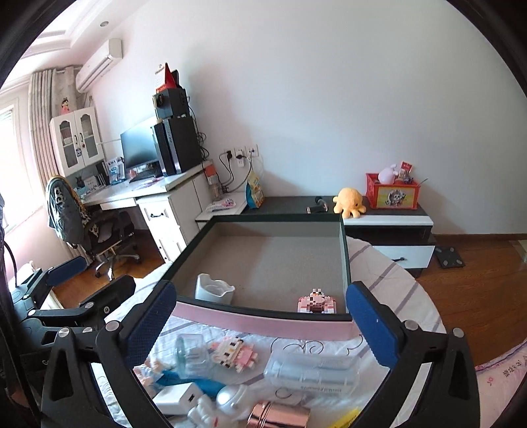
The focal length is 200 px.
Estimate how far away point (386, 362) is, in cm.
5.5
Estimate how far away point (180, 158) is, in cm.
118.0
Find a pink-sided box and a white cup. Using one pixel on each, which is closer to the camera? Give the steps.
Pink-sided box: at (263, 324), depth ≈ 22.8 cm
White cup: at (212, 291), depth ≈ 28.3 cm
Compare the depths: 22.8 < 28.3
Closer to the camera: pink-sided box
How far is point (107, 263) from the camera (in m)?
1.69
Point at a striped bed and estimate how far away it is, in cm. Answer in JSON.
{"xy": [389, 273], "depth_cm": 28.5}
